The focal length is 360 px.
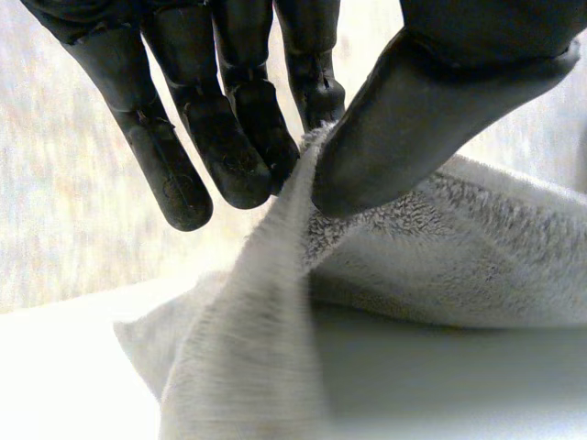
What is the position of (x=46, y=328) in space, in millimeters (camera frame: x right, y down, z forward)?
(-322, 137, 463)

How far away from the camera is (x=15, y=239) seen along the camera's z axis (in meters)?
0.489

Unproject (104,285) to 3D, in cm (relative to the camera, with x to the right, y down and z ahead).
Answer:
(-29.0, 9.5, 54.6)

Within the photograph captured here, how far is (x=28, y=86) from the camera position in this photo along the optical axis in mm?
481

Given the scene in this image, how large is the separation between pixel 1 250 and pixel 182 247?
0.241 metres

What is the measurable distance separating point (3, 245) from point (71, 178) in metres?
0.124

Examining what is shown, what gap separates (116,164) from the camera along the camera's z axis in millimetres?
540

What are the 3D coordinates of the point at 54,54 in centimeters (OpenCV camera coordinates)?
(-33.0, -23.2, 49.1)

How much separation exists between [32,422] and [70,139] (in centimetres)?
36.7

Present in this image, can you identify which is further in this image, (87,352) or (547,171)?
(547,171)

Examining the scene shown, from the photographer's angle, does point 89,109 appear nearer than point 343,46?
Yes

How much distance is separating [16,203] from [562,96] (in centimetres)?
140.4

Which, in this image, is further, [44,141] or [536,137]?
[536,137]

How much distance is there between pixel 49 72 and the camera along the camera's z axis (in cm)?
49.1

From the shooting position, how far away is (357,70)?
2.405ft

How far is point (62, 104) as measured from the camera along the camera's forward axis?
0.501m

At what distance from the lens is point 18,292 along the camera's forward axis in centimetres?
49.6

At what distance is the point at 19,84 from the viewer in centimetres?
47.6

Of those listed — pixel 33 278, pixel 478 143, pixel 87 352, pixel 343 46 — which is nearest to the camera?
pixel 87 352

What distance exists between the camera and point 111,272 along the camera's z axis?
549 mm

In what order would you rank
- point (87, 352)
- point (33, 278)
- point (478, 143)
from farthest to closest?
point (478, 143) > point (33, 278) > point (87, 352)

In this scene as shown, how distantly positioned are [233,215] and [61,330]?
30.1 cm

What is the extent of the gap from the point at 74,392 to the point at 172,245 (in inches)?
11.17
